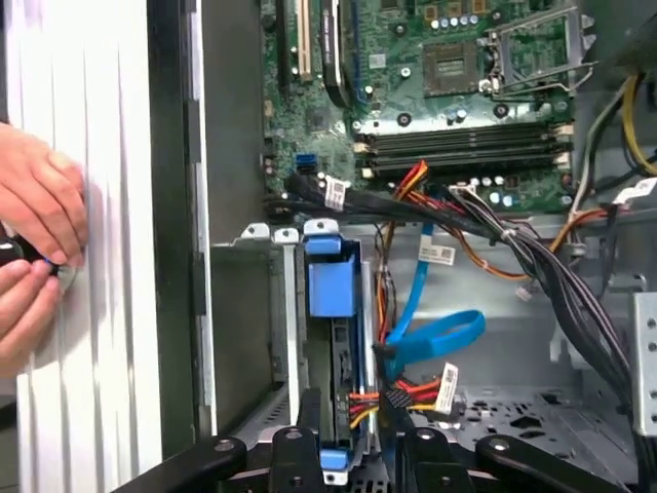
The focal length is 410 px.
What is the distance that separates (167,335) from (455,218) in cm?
18.7

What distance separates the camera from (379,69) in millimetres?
335

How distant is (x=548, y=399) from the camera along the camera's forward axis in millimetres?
316

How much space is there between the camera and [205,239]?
0.661 ft

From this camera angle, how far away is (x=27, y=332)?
37.1 centimetres

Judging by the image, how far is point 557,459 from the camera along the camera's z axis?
0.10m

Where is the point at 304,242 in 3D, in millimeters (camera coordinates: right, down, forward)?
(-11, -4, 206)

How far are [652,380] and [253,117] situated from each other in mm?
289

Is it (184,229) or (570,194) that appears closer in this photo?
(184,229)

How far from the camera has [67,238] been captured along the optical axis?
1.252 feet

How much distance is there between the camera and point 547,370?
32.4 centimetres

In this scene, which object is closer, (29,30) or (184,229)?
(184,229)

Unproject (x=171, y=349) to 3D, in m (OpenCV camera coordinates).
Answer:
(-0.075, 0.048, 0.198)

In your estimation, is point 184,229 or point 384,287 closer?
point 184,229

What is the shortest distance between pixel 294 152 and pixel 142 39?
0.20 m

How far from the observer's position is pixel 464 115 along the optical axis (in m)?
0.32

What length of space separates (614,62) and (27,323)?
1.687 ft

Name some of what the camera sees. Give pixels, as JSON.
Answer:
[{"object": "blue flat cable", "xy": [437, 334]}]
